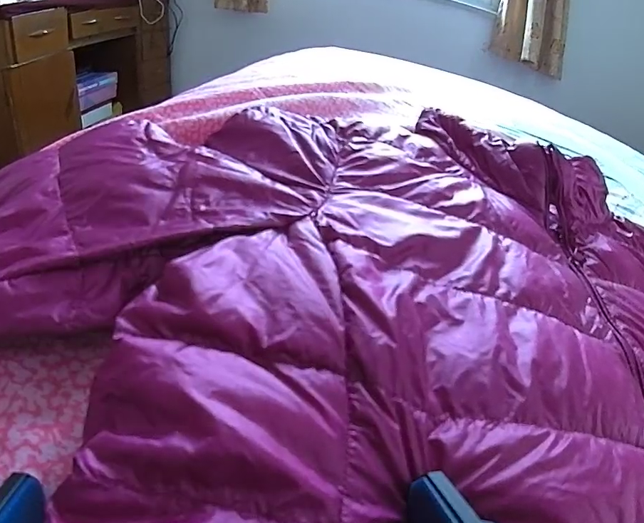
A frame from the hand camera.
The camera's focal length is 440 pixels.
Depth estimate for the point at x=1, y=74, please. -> 99.1 centimetres
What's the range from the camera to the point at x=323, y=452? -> 8.8 centimetres
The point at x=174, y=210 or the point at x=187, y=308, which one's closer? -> The point at x=187, y=308
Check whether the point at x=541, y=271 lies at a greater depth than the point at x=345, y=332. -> Yes
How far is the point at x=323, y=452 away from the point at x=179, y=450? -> 3.1 centimetres
